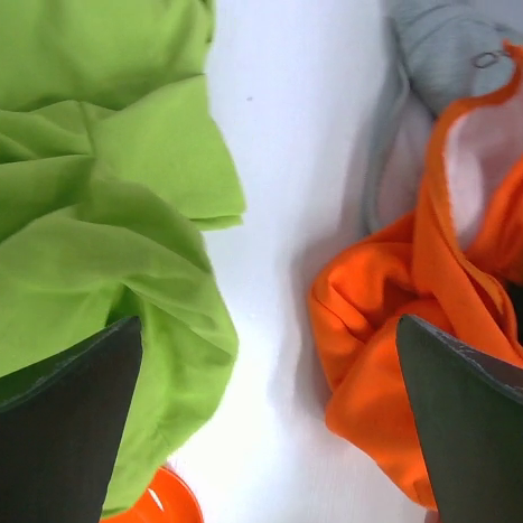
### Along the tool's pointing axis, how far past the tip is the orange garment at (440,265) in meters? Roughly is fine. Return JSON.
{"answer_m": 0.15}

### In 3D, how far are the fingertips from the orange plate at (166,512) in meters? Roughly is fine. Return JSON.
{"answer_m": 0.24}

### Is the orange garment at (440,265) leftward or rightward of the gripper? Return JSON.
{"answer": "right"}

